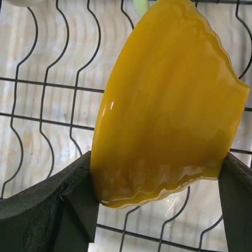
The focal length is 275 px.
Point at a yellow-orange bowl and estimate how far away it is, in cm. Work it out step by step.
Position in the image: (167, 105)
Endpoints: (137, 205), (203, 16)
Span in pixels = sqrt((203 - 137)^2 + (205 - 16)^2) = 200 px
True span ≈ 8.5 cm
Distance = focal length * true span / span in pixels = 275 * 8.5 / 200 = 11.7 cm
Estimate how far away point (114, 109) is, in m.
0.101
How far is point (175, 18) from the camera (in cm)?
11.0
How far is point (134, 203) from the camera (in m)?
0.117
